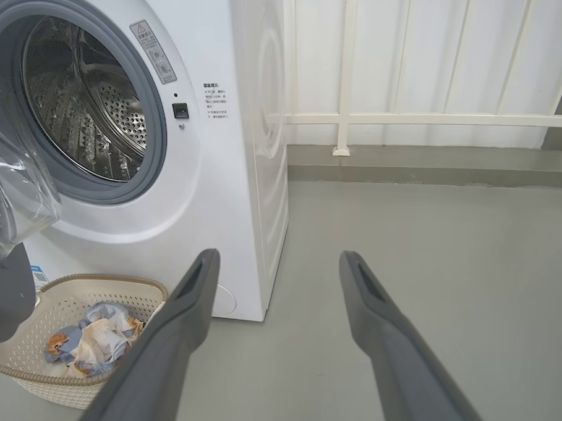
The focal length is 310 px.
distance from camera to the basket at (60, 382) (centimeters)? 41.6
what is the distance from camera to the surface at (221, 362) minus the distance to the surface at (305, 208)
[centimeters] -48.8
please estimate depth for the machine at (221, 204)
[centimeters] 48.4
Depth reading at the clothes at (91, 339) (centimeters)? 52.1
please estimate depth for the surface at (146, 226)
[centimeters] 55.4
